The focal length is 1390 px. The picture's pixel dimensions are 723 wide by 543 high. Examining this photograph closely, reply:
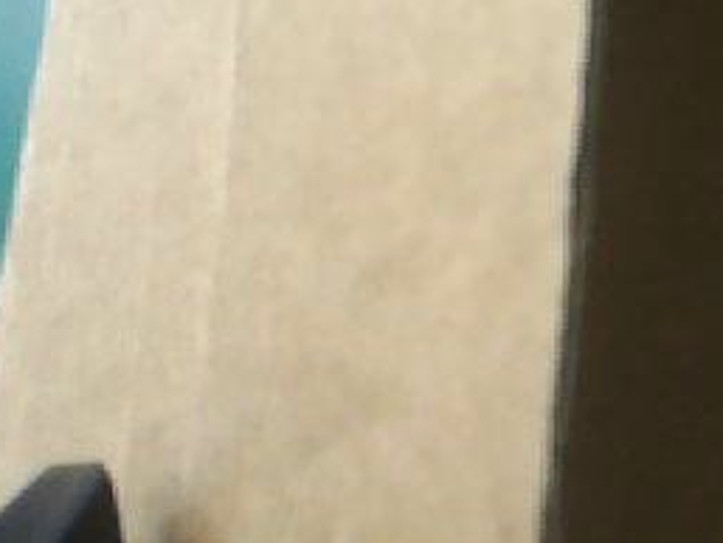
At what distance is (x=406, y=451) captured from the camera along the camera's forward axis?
0.316ft

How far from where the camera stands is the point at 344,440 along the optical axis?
10.3 centimetres

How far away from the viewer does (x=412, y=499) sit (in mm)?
95

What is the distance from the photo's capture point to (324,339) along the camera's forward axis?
0.353 ft

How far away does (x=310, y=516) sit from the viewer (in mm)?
105

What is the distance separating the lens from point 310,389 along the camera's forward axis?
0.354 feet

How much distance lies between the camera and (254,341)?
117 mm
